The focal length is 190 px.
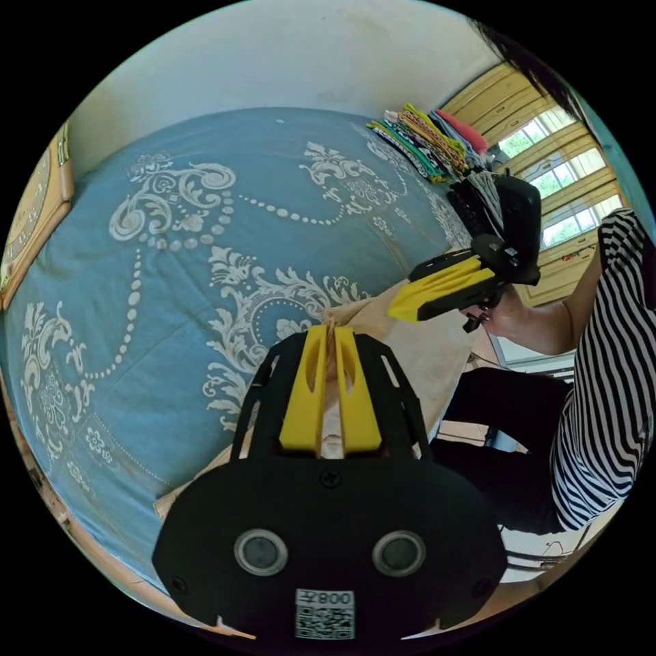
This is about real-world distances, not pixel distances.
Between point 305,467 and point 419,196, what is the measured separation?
31.25 inches

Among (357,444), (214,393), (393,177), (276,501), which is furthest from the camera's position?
(393,177)

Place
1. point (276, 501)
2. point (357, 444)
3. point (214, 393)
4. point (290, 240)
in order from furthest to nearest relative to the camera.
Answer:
point (290, 240) → point (214, 393) → point (357, 444) → point (276, 501)

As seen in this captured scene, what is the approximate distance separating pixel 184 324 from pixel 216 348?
0.182 ft

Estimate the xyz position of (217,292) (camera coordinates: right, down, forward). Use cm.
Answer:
(-15.8, -5.6, 23.1)

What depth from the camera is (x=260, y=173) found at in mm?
287

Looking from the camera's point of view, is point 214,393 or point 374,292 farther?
point 374,292

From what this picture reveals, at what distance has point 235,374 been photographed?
8.79 inches

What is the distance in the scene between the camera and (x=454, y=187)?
25.75 inches

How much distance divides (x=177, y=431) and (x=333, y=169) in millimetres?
604

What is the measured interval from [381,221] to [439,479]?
0.487 m

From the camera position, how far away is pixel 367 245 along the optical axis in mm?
367

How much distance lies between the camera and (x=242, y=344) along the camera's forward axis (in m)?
0.235

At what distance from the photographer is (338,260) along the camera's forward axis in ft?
1.071

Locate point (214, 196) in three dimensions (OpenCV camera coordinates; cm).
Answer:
(-20.5, -23.6, 24.3)

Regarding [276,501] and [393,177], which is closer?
[276,501]

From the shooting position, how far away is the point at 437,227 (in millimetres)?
541

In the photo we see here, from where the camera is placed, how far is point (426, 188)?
600mm

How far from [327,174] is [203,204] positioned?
0.957 feet

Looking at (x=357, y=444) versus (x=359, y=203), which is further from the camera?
(x=359, y=203)

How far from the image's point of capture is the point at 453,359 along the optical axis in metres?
0.386

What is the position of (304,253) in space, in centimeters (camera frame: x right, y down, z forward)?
(-4.7, -13.1, 29.9)

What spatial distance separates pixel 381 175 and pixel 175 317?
64.7cm
